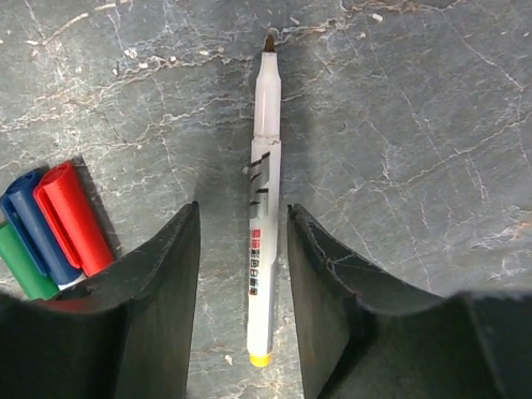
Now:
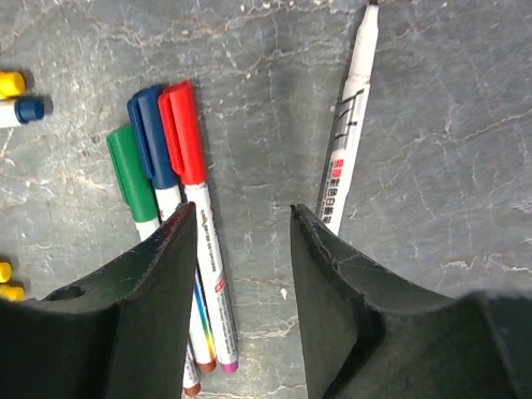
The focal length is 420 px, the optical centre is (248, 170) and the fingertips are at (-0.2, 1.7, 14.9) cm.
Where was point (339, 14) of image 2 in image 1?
[234, 63]
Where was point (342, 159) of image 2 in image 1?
[258, 229]
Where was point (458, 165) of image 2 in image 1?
[404, 210]
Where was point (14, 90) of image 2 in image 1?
out of view
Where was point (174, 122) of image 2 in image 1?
[56, 215]
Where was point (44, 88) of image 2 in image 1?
out of view
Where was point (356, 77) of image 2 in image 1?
[260, 139]
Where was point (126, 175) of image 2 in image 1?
[19, 273]
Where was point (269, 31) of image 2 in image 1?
[153, 94]
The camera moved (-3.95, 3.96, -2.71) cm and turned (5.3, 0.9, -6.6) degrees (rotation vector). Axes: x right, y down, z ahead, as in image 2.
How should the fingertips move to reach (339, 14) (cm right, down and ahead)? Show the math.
Match in image 1: (234, 63)
Lens distortion: small
With the camera's turn undone = (234, 63) rotated by (-5.3, -0.9, 6.6) degrees = (238, 102)
Disparity in x = 238 - 339 = -101 px
Pixels from centre = 238 - 248 = -10 px
Depth = (focal length * move right - pixels from centre * move ahead) / disparity = (420 * (-3.95) - (-10) * (-2.71)) / (-101) = (-1659 - 27.1) / (-101) = -1686.1 / (-101) = 16.7 cm
Right of the camera = (x - centre x) * depth / focal length = (339 - 248) * 16.7 / 420 = 3.6 cm
Down from the camera = (y - centre y) * depth / focal length = (14 - 170) * 16.7 / 420 = -6.2 cm
Offset = (right, down, depth) - fingertips = (3.6, -6.2, 16.7) - (-0.2, 1.7, 14.9) = (3.8, -7.9, 1.8) cm
Is that point where the fingertips would close? no
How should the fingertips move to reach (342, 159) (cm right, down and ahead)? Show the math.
Match in image 1: (258, 229)
Lens distortion: small
With the camera's turn undone = (258, 229) rotated by (-5.3, -0.9, 6.6) degrees = (242, 270)
Disparity in y = 270 - 159 = 111 px
Pixels from centre = 270 - 170 = 100 px
Depth = (focal length * move down - pixels from centre * move ahead) / disparity = (420 * 3.96 - 100 * (-2.71)) / 111 = (1663.2 - (-271)) / 111 = 1934.2 / 111 = 17.4 cm
Right of the camera = (x - centre x) * depth / focal length = (342 - 248) * 17.4 / 420 = 3.9 cm
Down from the camera = (y - centre y) * depth / focal length = (159 - 170) * 17.4 / 420 = -0.5 cm
Offset = (right, down, depth) - fingertips = (3.9, -0.5, 17.4) - (-0.2, 1.7, 14.9) = (4.1, -2.2, 2.5) cm
Is that point where the fingertips would close? no
